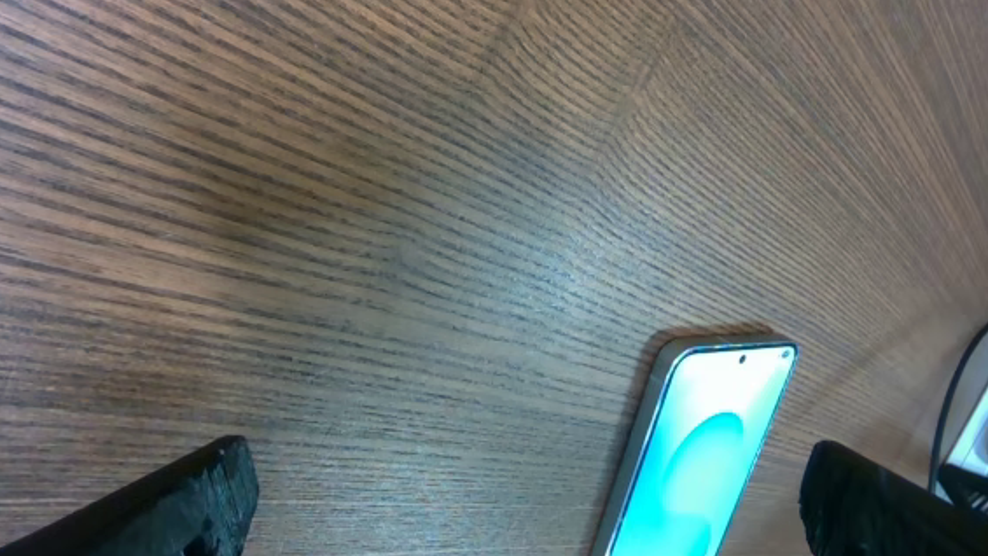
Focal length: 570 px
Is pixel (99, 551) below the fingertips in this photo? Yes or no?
Yes.
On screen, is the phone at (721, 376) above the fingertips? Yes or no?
Yes.
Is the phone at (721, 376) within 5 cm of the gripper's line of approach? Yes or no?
No.
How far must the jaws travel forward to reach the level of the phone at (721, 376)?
7.9 cm ahead.
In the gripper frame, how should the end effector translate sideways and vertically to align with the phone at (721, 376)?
It's 6.0 cm to the right and 4.1 cm down.
